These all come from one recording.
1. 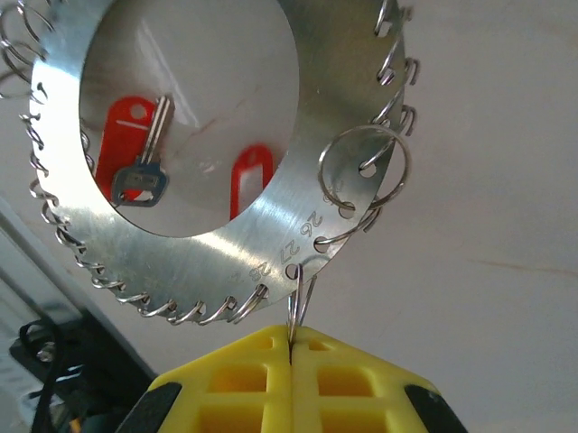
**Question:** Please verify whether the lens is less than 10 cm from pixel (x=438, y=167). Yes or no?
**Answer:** No.

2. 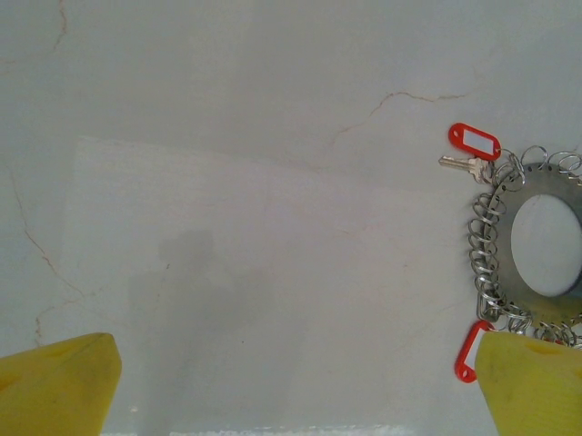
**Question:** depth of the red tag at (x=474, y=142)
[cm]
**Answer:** 28.7 cm.

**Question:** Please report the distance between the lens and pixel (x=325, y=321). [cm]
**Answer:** 24.1 cm.

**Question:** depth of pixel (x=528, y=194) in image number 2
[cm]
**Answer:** 29.9 cm.

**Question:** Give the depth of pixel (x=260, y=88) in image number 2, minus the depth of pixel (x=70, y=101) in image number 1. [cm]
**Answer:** 11.1 cm.

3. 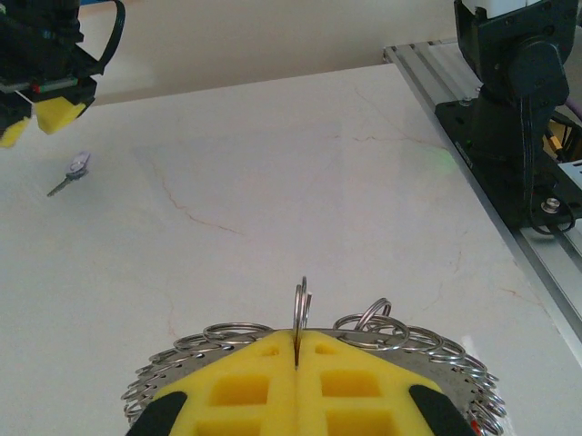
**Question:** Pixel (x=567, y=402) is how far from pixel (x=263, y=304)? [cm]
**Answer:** 19.5 cm.

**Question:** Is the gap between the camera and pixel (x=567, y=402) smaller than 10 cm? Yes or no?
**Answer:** No.

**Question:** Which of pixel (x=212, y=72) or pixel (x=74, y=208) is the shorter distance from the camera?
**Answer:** Pixel (x=74, y=208).

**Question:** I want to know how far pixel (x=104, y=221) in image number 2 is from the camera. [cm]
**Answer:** 20.8 cm.

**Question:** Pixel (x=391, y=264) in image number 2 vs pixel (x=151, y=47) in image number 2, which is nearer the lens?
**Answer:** Pixel (x=151, y=47) in image number 2.

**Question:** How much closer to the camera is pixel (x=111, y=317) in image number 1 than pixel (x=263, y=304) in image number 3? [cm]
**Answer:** 5.0 cm.

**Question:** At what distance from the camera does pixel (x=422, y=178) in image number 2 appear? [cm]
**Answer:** 27.2 cm.

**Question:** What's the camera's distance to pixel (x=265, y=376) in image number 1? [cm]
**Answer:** 7.1 cm.

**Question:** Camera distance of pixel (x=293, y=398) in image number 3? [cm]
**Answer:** 6.1 cm.

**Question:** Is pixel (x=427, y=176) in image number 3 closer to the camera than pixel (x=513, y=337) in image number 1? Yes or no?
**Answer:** No.

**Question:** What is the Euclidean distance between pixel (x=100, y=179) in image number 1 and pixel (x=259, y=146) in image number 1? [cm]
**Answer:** 6.6 cm.

